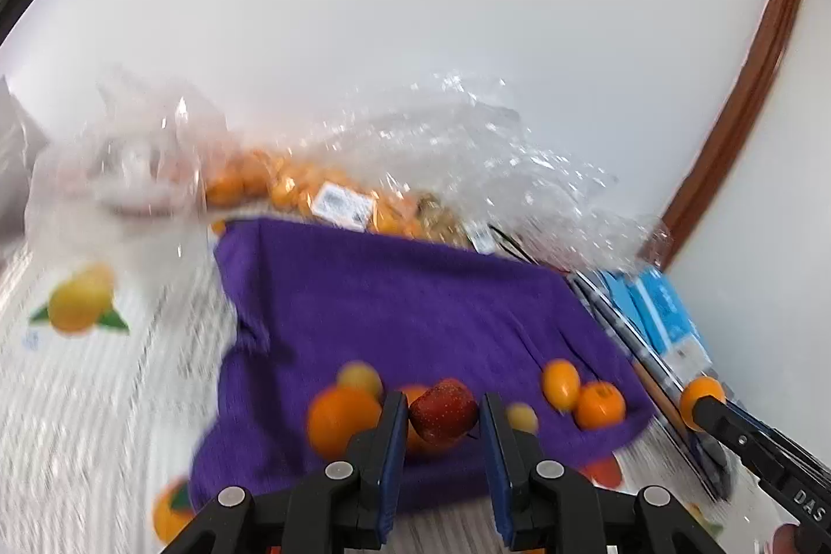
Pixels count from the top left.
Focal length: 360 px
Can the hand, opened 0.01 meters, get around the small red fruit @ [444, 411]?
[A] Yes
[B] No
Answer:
B
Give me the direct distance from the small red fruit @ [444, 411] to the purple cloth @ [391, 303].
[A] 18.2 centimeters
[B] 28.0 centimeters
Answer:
A
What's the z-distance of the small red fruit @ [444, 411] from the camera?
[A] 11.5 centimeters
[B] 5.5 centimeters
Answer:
A
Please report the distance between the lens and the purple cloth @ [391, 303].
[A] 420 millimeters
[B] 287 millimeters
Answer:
B
